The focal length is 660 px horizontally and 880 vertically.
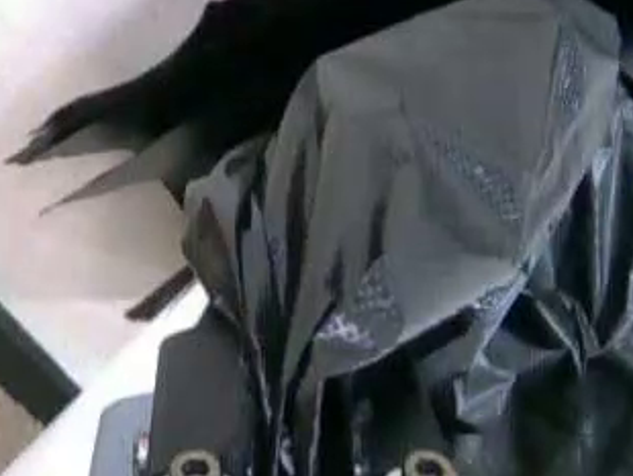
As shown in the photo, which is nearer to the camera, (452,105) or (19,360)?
(452,105)

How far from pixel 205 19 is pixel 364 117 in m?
0.15

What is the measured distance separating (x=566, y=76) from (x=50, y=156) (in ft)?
0.73

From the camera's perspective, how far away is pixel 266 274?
4.49 inches

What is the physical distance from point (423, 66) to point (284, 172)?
0.03 m

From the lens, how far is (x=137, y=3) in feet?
1.09

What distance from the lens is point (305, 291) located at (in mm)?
106

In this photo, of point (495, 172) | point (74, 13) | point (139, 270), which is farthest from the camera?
point (139, 270)

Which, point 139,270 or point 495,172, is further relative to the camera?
point 139,270

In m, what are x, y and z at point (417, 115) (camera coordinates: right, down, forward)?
(0.017, -0.016, 0.124)

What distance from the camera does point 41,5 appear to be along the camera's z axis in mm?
327

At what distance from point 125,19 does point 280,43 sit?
0.13 metres

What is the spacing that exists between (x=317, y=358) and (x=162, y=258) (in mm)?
349

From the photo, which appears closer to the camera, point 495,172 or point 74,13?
point 495,172

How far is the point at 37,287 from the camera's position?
443 mm

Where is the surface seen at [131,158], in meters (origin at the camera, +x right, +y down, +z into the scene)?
(-0.080, -0.025, 0.278)

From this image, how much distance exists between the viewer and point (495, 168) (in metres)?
0.12

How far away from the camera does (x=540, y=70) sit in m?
0.13

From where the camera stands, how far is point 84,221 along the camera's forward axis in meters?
0.41

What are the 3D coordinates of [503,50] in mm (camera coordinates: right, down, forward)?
(34, -26, 134)

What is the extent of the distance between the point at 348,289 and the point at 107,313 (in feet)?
1.28

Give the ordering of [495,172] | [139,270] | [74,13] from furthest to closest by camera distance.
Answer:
[139,270] > [74,13] > [495,172]

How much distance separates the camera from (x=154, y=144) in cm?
27.2
